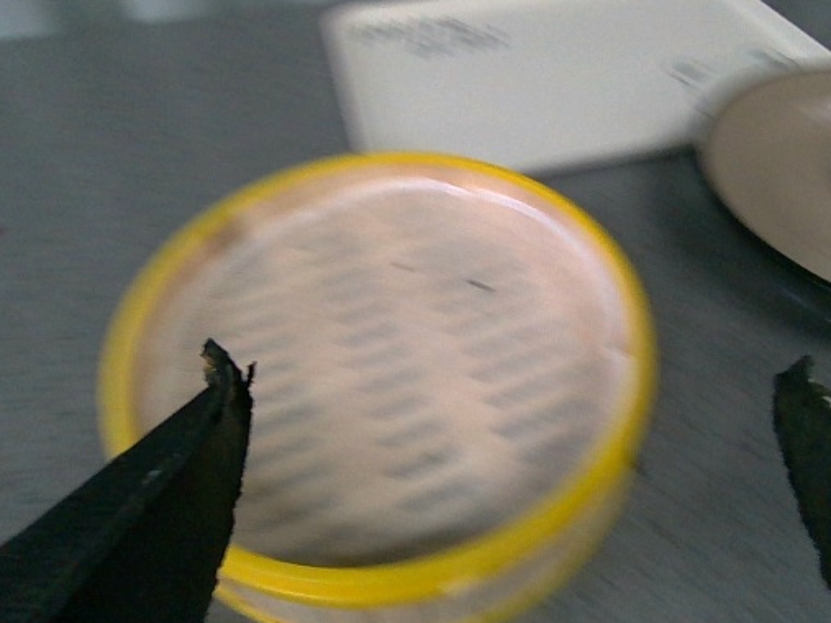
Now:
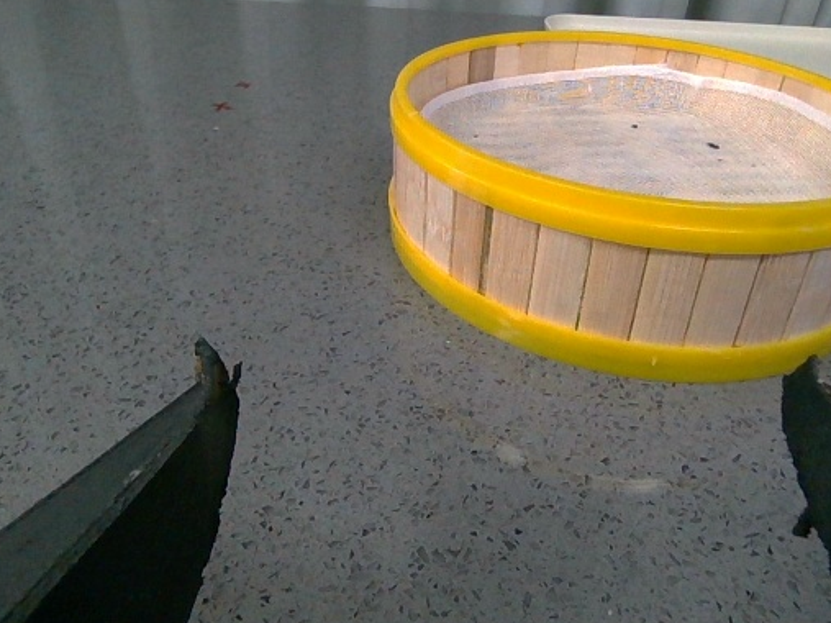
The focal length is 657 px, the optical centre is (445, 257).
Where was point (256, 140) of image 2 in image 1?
[12, 337]
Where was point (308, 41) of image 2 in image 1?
[68, 108]
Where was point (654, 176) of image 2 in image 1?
[423, 362]
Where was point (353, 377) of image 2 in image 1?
out of view
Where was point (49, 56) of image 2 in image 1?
out of view
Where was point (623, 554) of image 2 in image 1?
out of view
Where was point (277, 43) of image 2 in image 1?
[30, 121]
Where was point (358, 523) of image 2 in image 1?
out of view
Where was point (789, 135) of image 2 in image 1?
[558, 259]
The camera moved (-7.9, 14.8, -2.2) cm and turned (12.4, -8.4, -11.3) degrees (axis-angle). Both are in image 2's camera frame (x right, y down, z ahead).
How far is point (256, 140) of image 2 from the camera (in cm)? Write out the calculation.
Same point in image 1: (12, 337)
Lens distortion: small
Without the rotation = (12, 337) rotated by (-12.4, 8.4, 11.3) degrees = (106, 398)
Shift in y = 398 - 140 = 258 px
Pixels from centre = 398 - 257 = 141 px
Depth = (focal length * move down - pixels from centre * move ahead) / shift = (657 * 14.8 - 141 * (-2.2)) / 258 = (9723.6 - (-310.2)) / 258 = 10033.8 / 258 = 38.9 cm
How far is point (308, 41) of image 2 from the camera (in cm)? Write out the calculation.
Same point in image 1: (68, 108)
Lens distortion: small
Without the rotation = (68, 108) rotated by (-12.4, 8.4, 11.3) degrees = (215, 202)
Shift in y = 202 - 41 = 161 px
Pixels from centre = 202 - 257 = -55 px
Depth = (focal length * move down - pixels from centre * move ahead) / shift = (657 * 14.8 - (-55) * (-2.2)) / 161 = (9723.6 - 121) / 161 = 9602.6 / 161 = 59.6 cm
